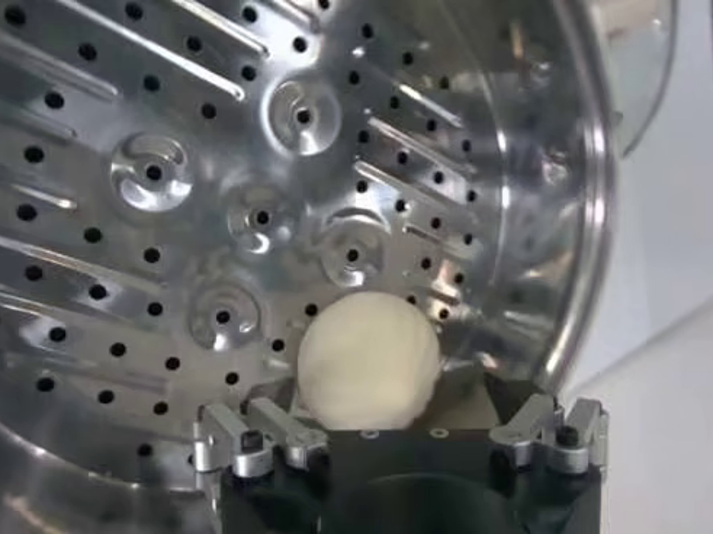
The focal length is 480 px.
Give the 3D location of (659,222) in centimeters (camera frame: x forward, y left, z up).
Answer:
(54.2, -35.3, 5.1)

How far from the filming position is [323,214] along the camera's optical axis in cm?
24.4

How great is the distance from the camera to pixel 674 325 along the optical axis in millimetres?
586

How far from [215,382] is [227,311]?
1.45 inches

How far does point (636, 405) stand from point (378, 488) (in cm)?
48.5

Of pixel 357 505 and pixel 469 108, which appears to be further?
pixel 469 108

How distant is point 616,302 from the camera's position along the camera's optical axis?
1.768 feet

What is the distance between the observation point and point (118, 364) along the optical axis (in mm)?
222

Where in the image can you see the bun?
(368, 363)

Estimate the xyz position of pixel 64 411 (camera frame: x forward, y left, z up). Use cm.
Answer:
(21.6, 13.1, -6.5)

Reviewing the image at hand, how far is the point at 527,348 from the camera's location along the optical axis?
0.844ft

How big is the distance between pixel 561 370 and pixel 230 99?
209 mm

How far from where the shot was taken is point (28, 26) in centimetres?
18.6

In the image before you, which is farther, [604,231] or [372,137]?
[372,137]

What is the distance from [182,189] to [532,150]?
0.569ft

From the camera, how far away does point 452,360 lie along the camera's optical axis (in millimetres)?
279

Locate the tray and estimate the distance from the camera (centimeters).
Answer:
(122, 219), 21.1 centimeters

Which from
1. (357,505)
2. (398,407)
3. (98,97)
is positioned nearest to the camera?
(357,505)

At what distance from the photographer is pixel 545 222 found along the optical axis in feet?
0.806
